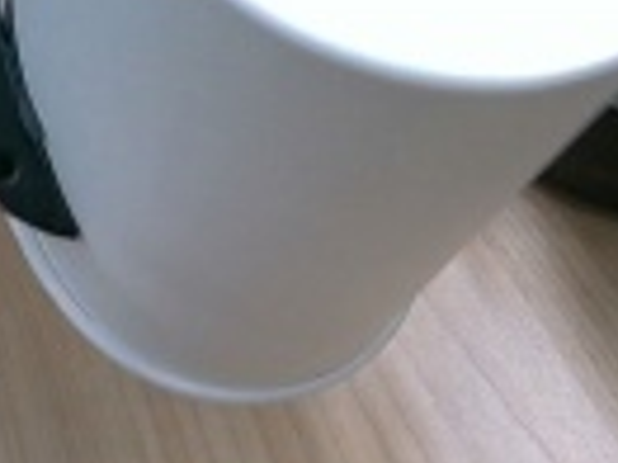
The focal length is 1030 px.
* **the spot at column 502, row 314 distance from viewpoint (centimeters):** 22
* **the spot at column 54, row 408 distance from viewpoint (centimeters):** 22
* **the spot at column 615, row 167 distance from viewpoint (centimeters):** 23
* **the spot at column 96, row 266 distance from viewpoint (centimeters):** 14
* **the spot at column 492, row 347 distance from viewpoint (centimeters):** 22
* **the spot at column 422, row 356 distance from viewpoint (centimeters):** 22
